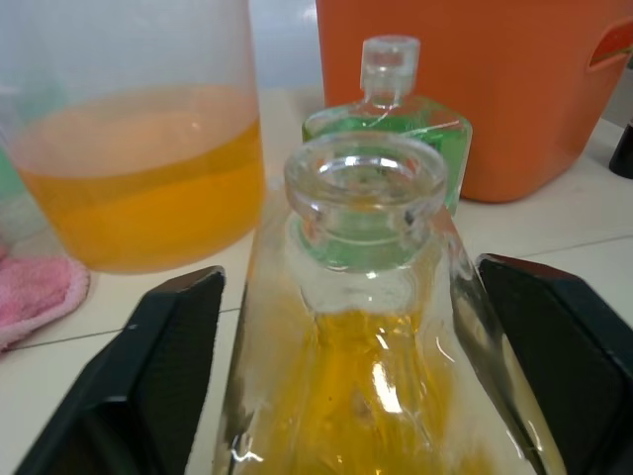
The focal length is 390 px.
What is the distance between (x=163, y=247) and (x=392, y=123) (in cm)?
15.3

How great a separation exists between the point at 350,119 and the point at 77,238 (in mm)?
170

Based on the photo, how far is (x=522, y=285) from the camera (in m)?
0.079

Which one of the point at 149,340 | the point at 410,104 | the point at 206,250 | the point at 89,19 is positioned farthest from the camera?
the point at 206,250

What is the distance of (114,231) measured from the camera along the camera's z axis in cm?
22.3

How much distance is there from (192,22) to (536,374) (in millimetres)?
199

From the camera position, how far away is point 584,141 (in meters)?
0.317

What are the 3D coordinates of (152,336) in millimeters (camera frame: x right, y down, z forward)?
(-26, 16, 63)

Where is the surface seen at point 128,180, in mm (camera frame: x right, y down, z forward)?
(-100, -30, 207)

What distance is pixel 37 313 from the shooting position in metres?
0.216

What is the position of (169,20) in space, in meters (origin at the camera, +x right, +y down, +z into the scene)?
(-0.067, -0.100, 0.177)

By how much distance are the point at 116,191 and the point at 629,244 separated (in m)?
0.330

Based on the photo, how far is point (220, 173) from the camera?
0.231 m

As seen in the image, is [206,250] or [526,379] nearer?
[526,379]

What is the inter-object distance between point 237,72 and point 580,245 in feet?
0.825

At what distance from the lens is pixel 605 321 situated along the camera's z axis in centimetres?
6.3

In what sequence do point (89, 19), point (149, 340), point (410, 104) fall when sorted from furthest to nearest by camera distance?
point (410, 104) → point (89, 19) → point (149, 340)

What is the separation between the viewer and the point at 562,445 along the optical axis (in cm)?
6.7

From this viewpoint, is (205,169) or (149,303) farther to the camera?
(205,169)

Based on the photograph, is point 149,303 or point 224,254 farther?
point 224,254

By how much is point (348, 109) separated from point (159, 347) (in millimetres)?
172

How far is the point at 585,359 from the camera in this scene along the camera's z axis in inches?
2.44

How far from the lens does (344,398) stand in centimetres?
10.6
